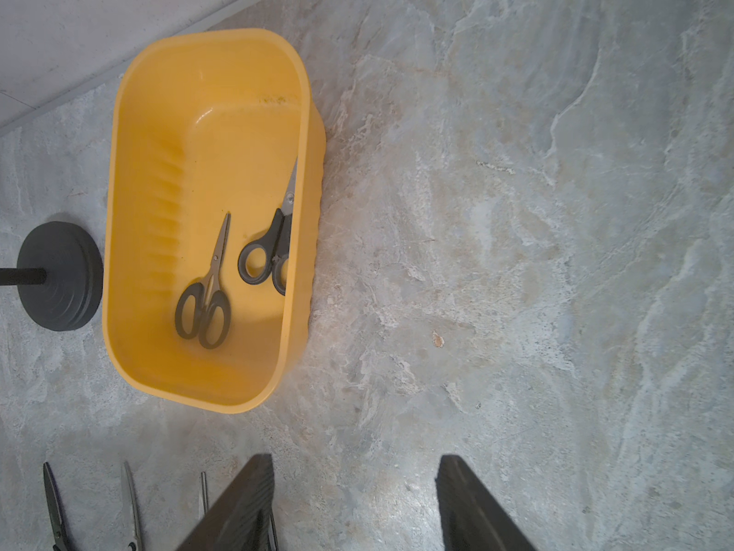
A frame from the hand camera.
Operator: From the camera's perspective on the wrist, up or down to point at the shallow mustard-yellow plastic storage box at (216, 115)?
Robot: I'd say up.
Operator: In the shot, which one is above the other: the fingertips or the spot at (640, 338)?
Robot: In the shot, the spot at (640, 338) is above the fingertips.
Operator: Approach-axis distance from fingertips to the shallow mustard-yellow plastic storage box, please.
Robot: 268 millimeters from the fingertips.
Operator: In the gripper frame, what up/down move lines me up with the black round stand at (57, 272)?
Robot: The gripper should go 43 millimeters down.
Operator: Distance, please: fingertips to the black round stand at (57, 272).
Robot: Close to 404 millimeters.
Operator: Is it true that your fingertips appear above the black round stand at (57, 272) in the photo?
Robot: No.
